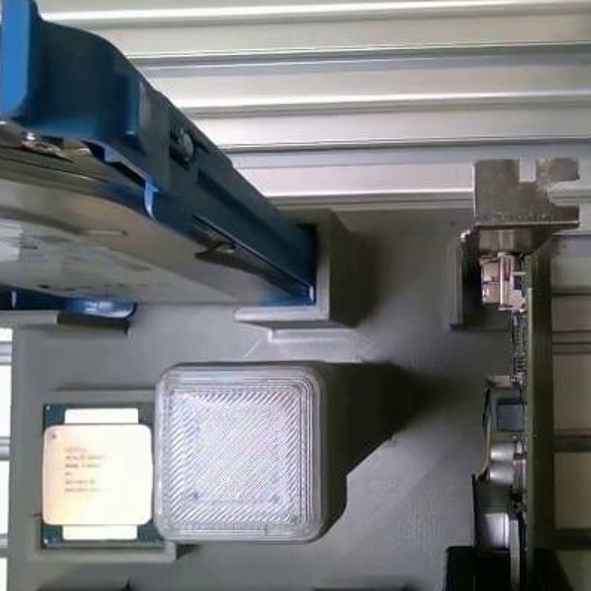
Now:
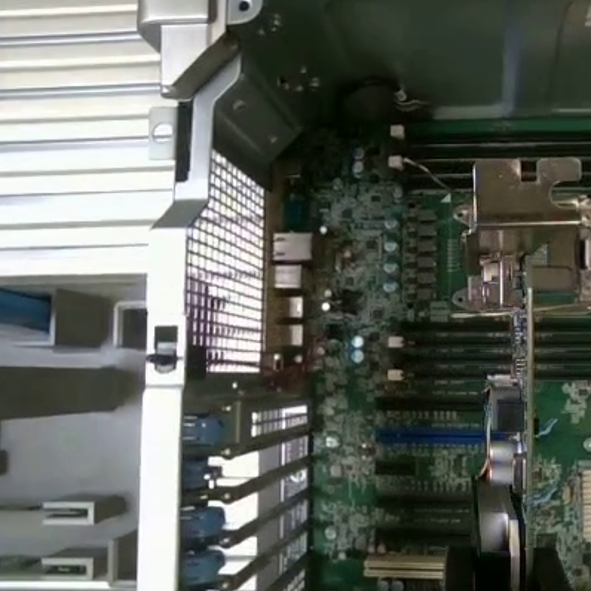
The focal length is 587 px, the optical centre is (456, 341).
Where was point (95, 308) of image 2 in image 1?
[358, 255]
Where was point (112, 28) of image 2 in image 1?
out of view
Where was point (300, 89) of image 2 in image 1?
out of view
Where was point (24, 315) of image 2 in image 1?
[290, 258]
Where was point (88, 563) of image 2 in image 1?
out of view
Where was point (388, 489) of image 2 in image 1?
out of view
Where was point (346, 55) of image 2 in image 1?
out of view
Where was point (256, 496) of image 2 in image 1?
out of view
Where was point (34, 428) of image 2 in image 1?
hidden
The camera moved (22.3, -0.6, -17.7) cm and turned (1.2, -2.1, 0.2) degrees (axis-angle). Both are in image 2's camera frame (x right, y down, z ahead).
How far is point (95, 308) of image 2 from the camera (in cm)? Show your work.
Match in image 1: (358, 255)
Lens distortion: small
With the camera's turn undone = (358, 255) rotated by (-1.2, 2.1, -0.2) degrees = (380, 268)
Disparity in x = 380 − 95 = 285 px
Pixels from centre = 380 − 456 = -76 px
Depth = (focal length × move right − pixels from centre × move ahead) / disparity = (587 × 22.3 − (-76) × (-17.7)) / 285 = (13090.1 − 1345.2) / 285 = 11744.9 / 285 = 41.2 cm
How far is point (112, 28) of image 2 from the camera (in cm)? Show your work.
Match in image 1: out of view, so can't triangulate
Estimated depth ≈ 43.1 cm
